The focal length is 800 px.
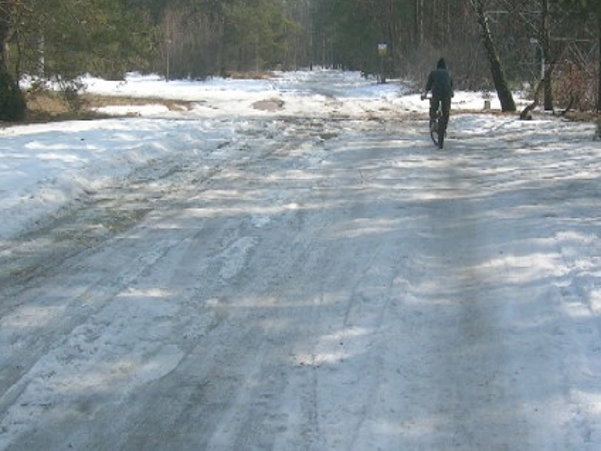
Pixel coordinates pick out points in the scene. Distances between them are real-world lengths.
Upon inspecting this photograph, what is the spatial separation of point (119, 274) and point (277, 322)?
1.78 m

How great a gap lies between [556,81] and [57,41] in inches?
630

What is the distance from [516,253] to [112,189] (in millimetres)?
5914

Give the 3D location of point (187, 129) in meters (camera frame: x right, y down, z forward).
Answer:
(-2.52, -2.15, 18.17)

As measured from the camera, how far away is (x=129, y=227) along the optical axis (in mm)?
8467

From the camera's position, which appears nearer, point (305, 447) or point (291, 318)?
point (305, 447)

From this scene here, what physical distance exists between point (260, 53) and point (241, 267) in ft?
226

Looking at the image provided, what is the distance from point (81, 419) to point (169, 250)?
3364 mm

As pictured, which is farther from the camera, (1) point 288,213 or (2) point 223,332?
(1) point 288,213

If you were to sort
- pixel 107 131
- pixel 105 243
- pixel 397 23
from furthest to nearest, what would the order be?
1. pixel 397 23
2. pixel 107 131
3. pixel 105 243

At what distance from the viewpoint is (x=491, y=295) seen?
596 cm

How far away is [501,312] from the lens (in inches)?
220

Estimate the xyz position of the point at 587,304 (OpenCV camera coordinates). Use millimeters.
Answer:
(2073, 568, 5630)

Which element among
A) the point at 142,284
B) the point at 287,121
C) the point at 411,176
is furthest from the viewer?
the point at 287,121

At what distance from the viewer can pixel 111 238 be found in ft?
26.2

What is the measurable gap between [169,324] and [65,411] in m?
1.33

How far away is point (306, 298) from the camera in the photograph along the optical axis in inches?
237

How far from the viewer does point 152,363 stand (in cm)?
488

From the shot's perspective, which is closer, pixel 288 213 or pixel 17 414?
pixel 17 414

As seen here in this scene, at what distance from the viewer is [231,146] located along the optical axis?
15718 mm

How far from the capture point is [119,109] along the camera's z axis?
2737 centimetres

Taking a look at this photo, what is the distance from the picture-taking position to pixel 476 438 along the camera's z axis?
3908 millimetres

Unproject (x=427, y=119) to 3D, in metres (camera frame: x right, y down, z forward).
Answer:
(3.72, -3.10, 23.20)
